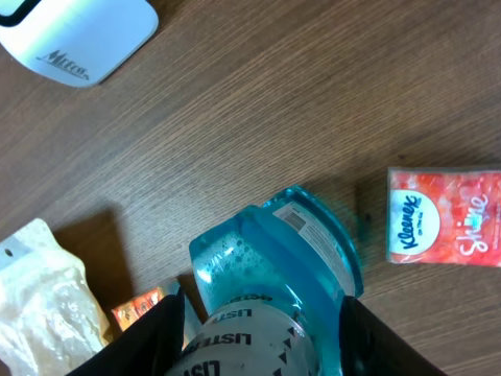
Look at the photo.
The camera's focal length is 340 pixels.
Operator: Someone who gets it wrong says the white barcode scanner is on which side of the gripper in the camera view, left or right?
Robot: right
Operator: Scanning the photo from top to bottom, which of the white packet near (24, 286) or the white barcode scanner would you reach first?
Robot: the white barcode scanner
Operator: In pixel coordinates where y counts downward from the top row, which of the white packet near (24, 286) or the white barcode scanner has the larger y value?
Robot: the white packet
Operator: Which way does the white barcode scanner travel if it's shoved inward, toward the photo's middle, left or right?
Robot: right
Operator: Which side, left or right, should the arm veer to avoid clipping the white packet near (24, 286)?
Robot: right
